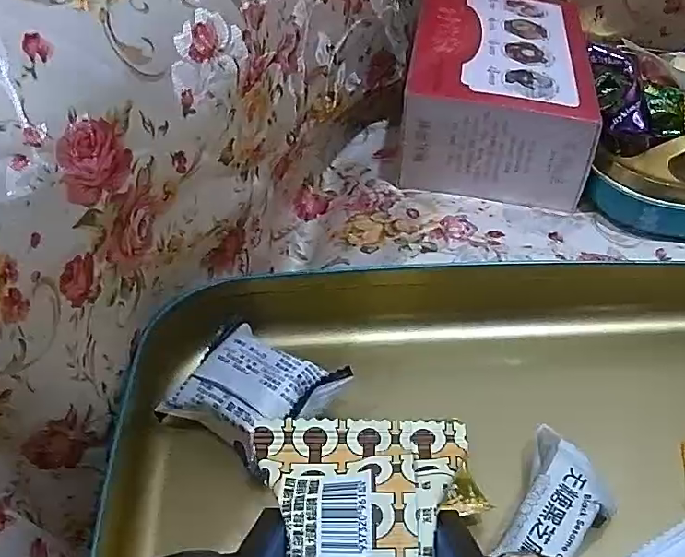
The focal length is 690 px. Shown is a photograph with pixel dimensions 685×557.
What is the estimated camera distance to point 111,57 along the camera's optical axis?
0.190 m

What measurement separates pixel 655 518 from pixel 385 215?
200 millimetres

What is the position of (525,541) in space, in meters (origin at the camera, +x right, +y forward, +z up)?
(0.056, 0.193, -0.079)

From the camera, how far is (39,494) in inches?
8.07

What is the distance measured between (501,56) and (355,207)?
0.113 m

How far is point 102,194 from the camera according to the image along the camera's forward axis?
190 mm

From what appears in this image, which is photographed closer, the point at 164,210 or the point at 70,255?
the point at 70,255

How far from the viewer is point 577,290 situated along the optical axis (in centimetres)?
27.9

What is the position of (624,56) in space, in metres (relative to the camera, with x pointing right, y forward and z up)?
(0.165, 0.370, 0.136)

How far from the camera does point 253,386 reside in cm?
24.1

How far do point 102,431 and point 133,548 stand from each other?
0.041 metres

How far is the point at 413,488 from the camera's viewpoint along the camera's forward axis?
145 mm

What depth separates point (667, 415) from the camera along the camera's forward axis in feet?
0.826

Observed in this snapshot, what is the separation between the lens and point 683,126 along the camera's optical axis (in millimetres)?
342

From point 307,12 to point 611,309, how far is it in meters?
0.186

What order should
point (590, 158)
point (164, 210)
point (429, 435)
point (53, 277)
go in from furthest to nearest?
point (590, 158) → point (164, 210) → point (53, 277) → point (429, 435)

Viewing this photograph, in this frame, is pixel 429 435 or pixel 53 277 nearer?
pixel 429 435
